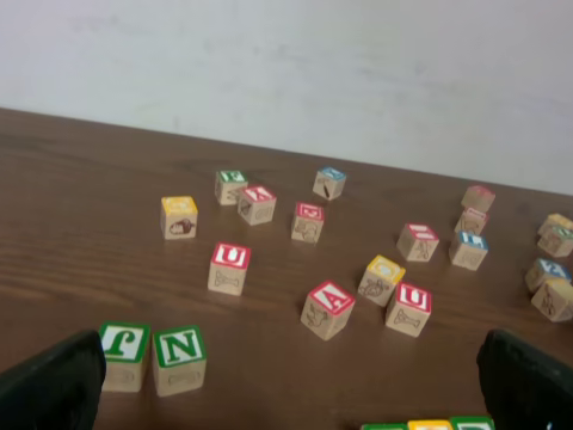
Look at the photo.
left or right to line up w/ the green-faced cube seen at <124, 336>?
Going by the photo, left.
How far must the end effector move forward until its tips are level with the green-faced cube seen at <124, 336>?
0.114 meters in the pointing direction.
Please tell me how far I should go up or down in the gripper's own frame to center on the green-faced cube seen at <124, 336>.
Move 0.103 meters down.
